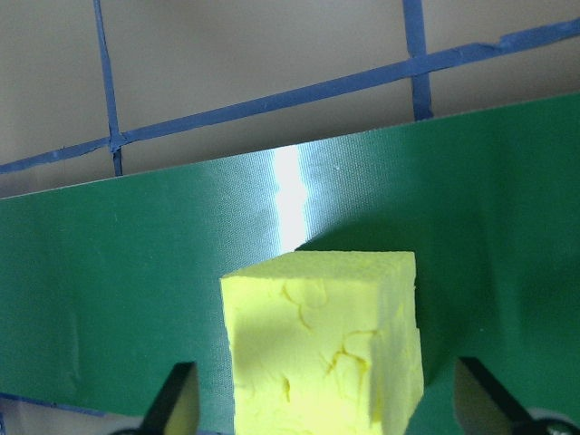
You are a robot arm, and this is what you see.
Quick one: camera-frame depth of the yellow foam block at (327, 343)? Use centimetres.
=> 13
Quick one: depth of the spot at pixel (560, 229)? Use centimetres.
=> 15
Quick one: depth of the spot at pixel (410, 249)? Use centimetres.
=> 17
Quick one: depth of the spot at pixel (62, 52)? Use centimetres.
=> 35
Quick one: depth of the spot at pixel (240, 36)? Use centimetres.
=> 27
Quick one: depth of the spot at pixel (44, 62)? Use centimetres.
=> 36
